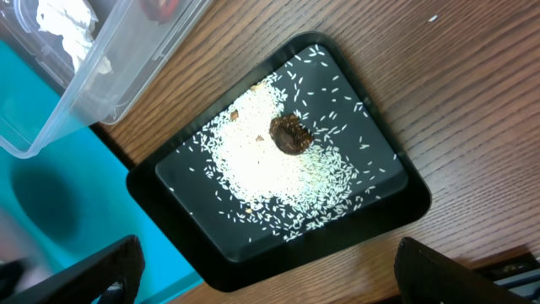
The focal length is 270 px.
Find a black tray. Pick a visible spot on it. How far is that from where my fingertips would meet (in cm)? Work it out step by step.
Where the fingertips would meet: at (267, 251), depth: about 9.5 cm
Black tray: at (233, 262), depth: about 36.1 cm
Ahead = object depth - fingertip depth = 36.1 - 9.5 = 26.6 cm
Right of the fingertips: about -4.5 cm
Down from the fingertips: about 11.2 cm
Distance = sqrt(ahead^2 + right^2 + down^2) = sqrt(26.6^2 + (-4.5)^2 + 11.2^2) = 29.2 cm
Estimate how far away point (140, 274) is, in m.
0.094
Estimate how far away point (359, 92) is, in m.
0.247
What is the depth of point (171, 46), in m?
0.274
